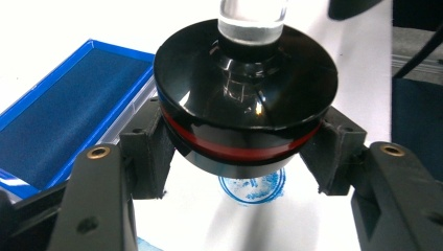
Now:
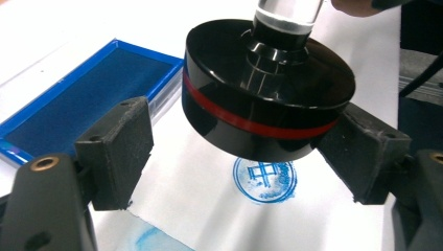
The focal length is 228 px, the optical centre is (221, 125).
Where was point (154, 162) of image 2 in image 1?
hidden
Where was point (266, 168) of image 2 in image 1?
hidden
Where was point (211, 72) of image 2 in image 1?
moved
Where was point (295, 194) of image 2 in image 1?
[283, 192]
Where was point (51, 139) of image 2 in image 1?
[25, 151]
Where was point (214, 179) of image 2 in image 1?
[198, 181]
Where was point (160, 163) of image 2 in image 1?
hidden
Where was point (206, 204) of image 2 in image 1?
[190, 209]
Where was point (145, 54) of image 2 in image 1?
[122, 53]
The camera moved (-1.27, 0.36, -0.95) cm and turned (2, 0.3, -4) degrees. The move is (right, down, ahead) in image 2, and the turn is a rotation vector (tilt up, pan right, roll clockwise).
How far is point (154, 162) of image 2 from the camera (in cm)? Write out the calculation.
Same point in image 1: hidden, so can't triangulate
Estimated depth ≈ 15.8 cm
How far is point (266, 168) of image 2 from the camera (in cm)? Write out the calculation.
Same point in image 1: hidden, so can't triangulate
Estimated depth ≈ 15.2 cm
